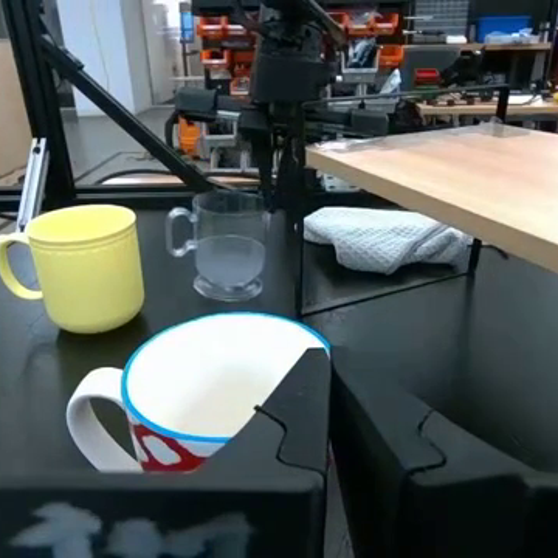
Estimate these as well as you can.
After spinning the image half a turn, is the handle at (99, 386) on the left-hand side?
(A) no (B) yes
(A)
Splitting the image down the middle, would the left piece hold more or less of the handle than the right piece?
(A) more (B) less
(A)
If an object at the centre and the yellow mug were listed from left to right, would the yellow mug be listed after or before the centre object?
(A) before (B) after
(A)
